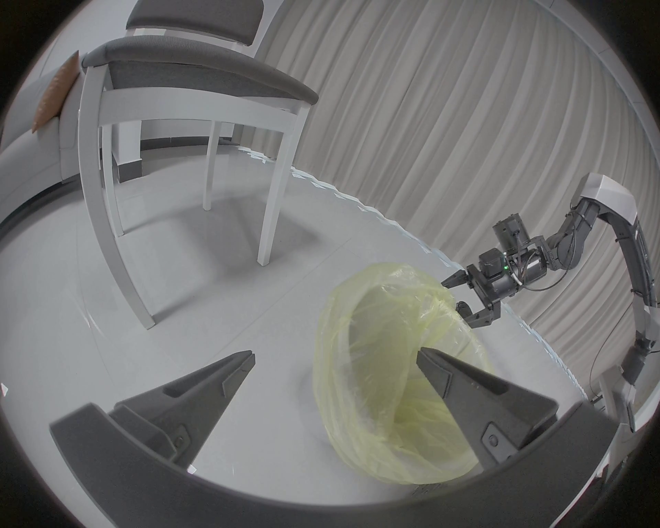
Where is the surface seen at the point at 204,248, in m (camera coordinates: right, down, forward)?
(-0.373, -0.049, 0.457)

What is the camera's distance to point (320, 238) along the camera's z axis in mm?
736

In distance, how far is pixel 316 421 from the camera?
0.26m

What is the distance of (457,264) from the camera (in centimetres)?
116.7

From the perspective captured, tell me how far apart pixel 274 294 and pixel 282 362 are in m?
0.18

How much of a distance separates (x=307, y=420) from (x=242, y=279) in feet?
1.17

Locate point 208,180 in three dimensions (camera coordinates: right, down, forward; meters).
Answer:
(-0.435, -0.299, 0.521)

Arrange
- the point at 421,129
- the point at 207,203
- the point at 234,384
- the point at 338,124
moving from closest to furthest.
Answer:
the point at 234,384
the point at 207,203
the point at 421,129
the point at 338,124

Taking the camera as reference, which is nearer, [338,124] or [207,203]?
[207,203]

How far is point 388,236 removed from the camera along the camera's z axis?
106.3 cm

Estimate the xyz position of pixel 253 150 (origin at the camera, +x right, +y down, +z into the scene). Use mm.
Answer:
(-775, -1149, 1514)

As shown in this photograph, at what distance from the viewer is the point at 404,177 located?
110.3 cm

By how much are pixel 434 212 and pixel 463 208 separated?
0.679 feet

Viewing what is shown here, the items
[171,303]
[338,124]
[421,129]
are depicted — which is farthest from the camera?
[338,124]

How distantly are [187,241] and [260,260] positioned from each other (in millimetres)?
244

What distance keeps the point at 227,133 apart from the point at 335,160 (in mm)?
1283

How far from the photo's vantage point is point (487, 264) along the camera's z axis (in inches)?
9.63

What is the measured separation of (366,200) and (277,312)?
3.735 feet

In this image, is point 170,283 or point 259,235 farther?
point 259,235

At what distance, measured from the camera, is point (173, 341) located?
0.26 m

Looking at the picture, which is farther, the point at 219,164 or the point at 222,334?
the point at 219,164

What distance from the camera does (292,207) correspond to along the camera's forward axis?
0.87 metres

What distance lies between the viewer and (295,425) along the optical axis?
9.52 inches
